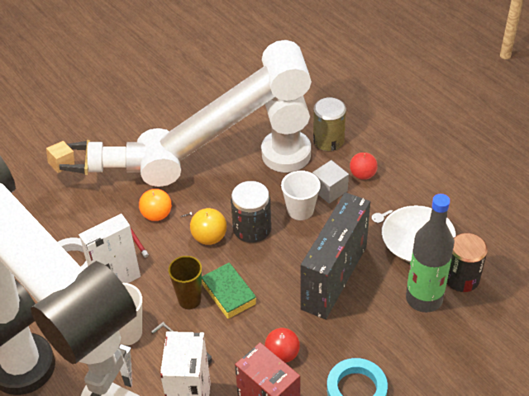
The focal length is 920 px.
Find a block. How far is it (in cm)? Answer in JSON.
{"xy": [331, 181], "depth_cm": 203.4}
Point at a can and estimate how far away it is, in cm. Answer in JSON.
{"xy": [329, 124], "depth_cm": 210.6}
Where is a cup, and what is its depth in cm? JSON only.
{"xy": [300, 190], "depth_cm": 205.2}
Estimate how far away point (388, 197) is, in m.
2.075
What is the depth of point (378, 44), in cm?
243.6
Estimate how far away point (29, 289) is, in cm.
123.1
